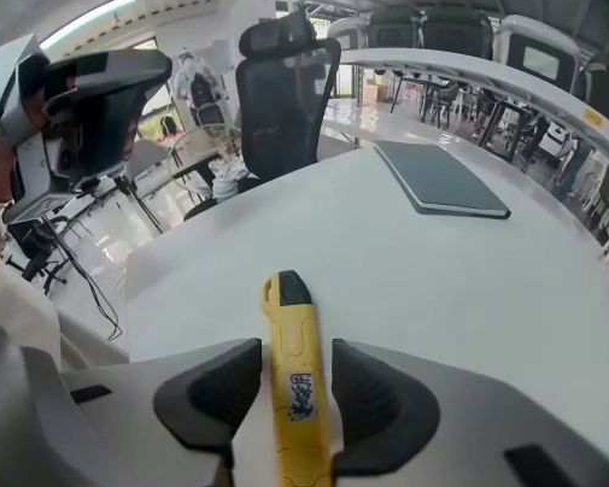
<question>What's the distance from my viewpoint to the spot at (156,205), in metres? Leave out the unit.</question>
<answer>2.03</answer>
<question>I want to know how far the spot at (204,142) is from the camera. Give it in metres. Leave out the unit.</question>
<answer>2.28</answer>
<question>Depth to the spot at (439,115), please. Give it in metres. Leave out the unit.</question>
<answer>2.70</answer>
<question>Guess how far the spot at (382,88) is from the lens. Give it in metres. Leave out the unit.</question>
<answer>4.01</answer>
